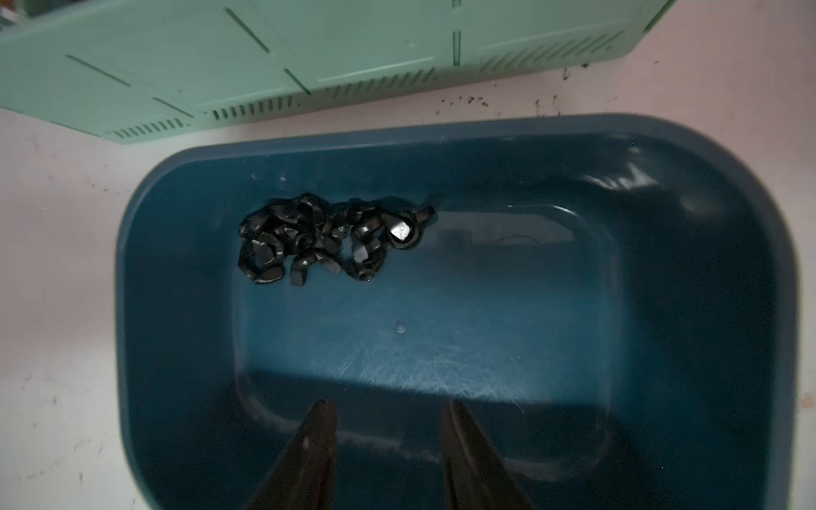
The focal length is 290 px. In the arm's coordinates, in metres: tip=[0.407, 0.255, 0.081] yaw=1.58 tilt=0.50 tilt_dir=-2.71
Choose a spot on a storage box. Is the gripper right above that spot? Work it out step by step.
Storage box: pixel (128, 308)
Going straight down, the gripper lands at: (423, 348)
Offset right in the image ~ -0.130 m
Offset up in the image ~ 0.026 m
Image right, in the arm's axes = (cos(yaw), sin(yaw)) = (cos(1.58), sin(1.58)) = (-0.009, 1.000)
Image up, in the arm's axes = (-sin(yaw), cos(yaw)) = (-1.000, -0.009)
Move = offset right * image right + offset up * image up = -0.130 * (-0.009, 1.000) + 0.026 * (-1.000, -0.009) = (-0.025, -0.130) m
New position = tip + move = (0.407, 0.255) + (-0.025, -0.130) = (0.382, 0.125) m
Length of the move = sqrt((-0.025)**2 + (-0.130)**2) = 0.132 m
Lined up (within 0.02 m)? 0.132 >= 0.02, so no
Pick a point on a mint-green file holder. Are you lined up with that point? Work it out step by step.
Mint-green file holder: pixel (308, 53)
Going straight down, the gripper lands at: (423, 348)
Offset right in the image ~ -0.048 m
Offset up in the image ~ 0.136 m
Image right, in the arm's axes = (cos(yaw), sin(yaw)) = (cos(1.58), sin(1.58)) = (-0.009, 1.000)
Image up, in the arm's axes = (-sin(yaw), cos(yaw)) = (-1.000, -0.009)
Move = offset right * image right + offset up * image up = -0.048 * (-0.009, 1.000) + 0.136 * (-1.000, -0.009) = (-0.136, -0.049) m
New position = tip + move = (0.407, 0.255) + (-0.136, -0.049) = (0.271, 0.206) m
Length of the move = sqrt((-0.136)**2 + (-0.049)**2) = 0.145 m
Lined up (within 0.02 m)? 0.145 >= 0.02, so no
